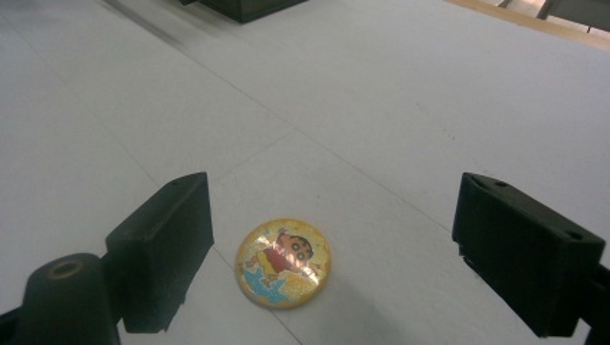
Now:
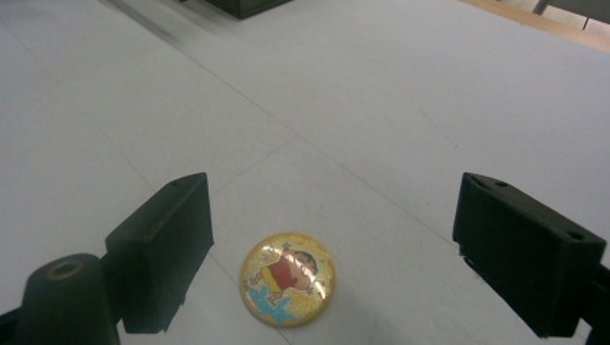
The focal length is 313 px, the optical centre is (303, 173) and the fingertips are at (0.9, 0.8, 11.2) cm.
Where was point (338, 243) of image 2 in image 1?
[334, 229]
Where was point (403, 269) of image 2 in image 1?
[400, 254]
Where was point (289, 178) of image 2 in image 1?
[287, 169]
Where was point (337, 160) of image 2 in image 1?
[334, 151]
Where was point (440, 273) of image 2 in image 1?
[438, 259]
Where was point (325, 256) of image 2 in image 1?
[321, 241]
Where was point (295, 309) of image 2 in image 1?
[290, 291]
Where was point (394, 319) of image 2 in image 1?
[390, 302]
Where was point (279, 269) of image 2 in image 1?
[275, 253]
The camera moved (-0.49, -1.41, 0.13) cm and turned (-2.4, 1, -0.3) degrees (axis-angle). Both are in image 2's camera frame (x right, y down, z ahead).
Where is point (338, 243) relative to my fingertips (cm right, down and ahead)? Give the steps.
Same point in image 1: (334, 229)
Lens distortion: small
Without the rotation = (334, 229) rotated by (2.4, -1, 0.3) degrees = (328, 216)
Disparity in y = 216 - 243 = -27 px
Pixels from centre = 216 - 173 = 43 px
Depth = (focal length × move down - pixels from centre × move ahead) / disparity = (313 × (-1.41) - 43 × 0.13) / (-27) = (-441.33 - 5.59) / (-27) = -446.92 / (-27) = 16.6 cm
Right of the camera = (x - centre x) × depth / focal length = (338 - 303) × 16.6 / 313 = 1.9 cm
Down from the camera = (y - centre y) × depth / focal length = (243 - 173) × 16.6 / 313 = 3.7 cm
Offset = (right, down, depth) - fingertips = (1.9, 3.7, 16.6) - (0.9, 0.8, 11.2) = (1.0, 2.9, 5.4) cm
Would closing now pinch that exact spot? no
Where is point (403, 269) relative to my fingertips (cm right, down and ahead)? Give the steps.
Same point in image 1: (400, 254)
Lens distortion: small
Without the rotation = (400, 254) rotated by (2.4, -1, 0.3) degrees = (393, 240)
Disparity in y = 240 - 269 = -29 px
Pixels from centre = 240 - 173 = 67 px
Depth = (focal length × move down - pixels from centre × move ahead) / disparity = (313 × (-1.41) - 67 × 0.13) / (-29) = (-441.33 - 8.71) / (-29) = -450.04 / (-29) = 15.5 cm
Right of the camera = (x - centre x) × depth / focal length = (403 - 303) × 15.5 / 313 = 5.0 cm
Down from the camera = (y - centre y) × depth / focal length = (269 - 173) × 15.5 / 313 = 4.8 cm
Offset = (right, down, depth) - fingertips = (5.0, 4.8, 15.5) - (0.9, 0.8, 11.2) = (4.1, 4.0, 4.3) cm
Would closing now pinch that exact spot? no
